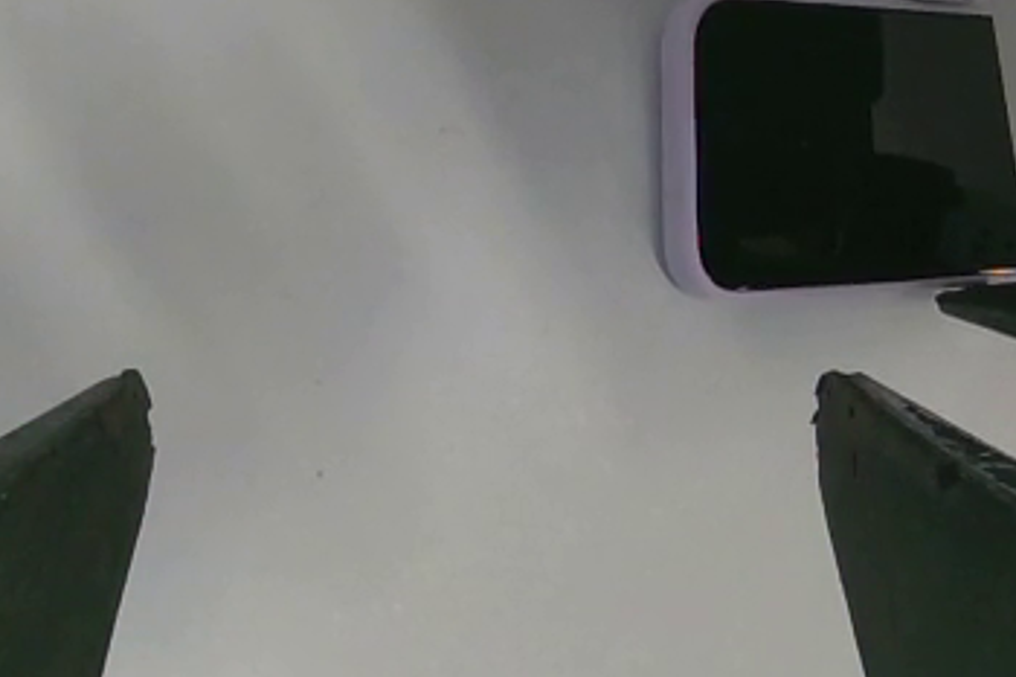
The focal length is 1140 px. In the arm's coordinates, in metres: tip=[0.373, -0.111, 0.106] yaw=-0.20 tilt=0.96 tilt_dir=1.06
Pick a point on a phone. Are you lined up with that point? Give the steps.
Phone: at (843, 149)
Spot straight below the gripper: (302, 357)
Offset right in the picture ~ 0.137 m
Offset up in the picture ~ 0.048 m
Picture right, in the arm's axes = (cos(yaw), sin(yaw)) = (cos(-0.20), sin(-0.20)) = (0.980, -0.199)
Picture up, in the arm's axes = (-sin(yaw), cos(yaw)) = (0.199, 0.980)
Move = offset right * picture right + offset up * picture up = 0.137 * (0.980, -0.199) + 0.048 * (0.199, 0.980) = (0.144, 0.020) m
Goal = tip + move = (0.373, -0.111) + (0.144, 0.020) = (0.517, -0.091) m
Length of the move = sqrt(0.144**2 + 0.020**2) = 0.145 m
Lined up (within 0.02 m)? 0.145 >= 0.02, so no
